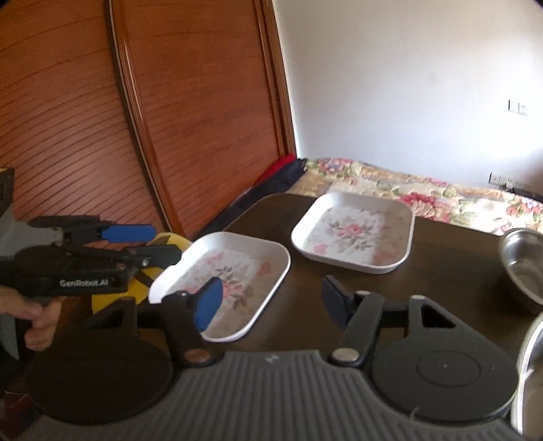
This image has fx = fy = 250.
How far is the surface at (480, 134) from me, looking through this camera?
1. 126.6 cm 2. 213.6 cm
1

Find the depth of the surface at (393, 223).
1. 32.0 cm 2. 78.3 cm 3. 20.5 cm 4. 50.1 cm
1

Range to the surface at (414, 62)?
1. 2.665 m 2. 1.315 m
2

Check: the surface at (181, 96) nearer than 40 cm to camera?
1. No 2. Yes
1

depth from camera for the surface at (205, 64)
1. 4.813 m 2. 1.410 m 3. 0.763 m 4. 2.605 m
3

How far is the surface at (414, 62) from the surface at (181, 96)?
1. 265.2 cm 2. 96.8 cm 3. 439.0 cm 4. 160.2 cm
4

